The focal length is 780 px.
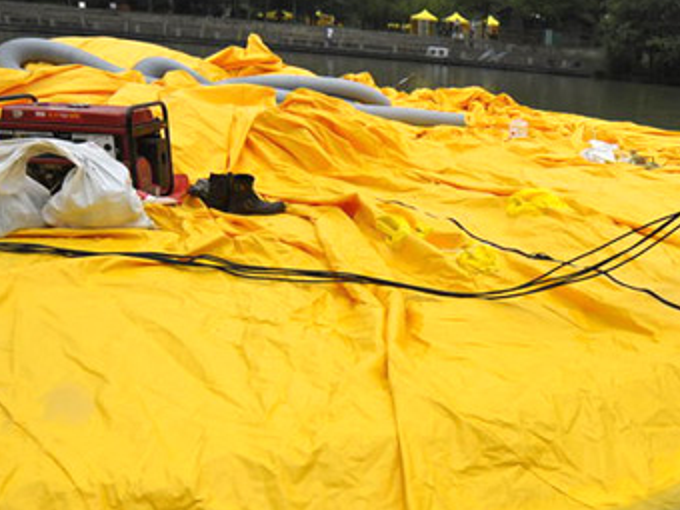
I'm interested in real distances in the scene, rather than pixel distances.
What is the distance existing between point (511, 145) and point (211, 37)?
40.7 meters

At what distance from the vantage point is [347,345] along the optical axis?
9.06 feet

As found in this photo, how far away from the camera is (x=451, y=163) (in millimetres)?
5492

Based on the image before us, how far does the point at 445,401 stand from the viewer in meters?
2.41

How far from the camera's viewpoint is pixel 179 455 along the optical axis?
7.24 ft

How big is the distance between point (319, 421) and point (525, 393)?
2.17 ft

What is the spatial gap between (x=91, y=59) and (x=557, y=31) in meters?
44.9

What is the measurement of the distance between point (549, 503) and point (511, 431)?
0.82ft

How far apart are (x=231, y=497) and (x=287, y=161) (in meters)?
3.11

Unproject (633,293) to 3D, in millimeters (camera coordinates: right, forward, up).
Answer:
(1238, 3125, -154)

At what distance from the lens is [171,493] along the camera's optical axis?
2116mm

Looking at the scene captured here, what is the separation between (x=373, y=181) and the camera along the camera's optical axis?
496 cm

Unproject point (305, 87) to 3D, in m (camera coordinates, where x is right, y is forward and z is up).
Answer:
(-0.22, 6.92, 1.39)

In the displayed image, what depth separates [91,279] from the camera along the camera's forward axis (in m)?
3.01

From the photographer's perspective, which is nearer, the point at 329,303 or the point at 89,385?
the point at 89,385

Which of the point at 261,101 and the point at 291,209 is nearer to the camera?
the point at 291,209

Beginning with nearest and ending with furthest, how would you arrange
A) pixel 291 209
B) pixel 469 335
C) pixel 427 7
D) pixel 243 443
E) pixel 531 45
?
pixel 243 443, pixel 469 335, pixel 291 209, pixel 531 45, pixel 427 7

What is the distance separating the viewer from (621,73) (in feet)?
114

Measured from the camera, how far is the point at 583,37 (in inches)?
1818

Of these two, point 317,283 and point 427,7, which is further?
point 427,7

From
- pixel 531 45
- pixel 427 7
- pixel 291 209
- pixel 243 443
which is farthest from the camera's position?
pixel 427 7

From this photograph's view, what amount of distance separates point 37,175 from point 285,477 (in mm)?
2160

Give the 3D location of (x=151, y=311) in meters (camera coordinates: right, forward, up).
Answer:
(-0.58, 2.80, -0.19)
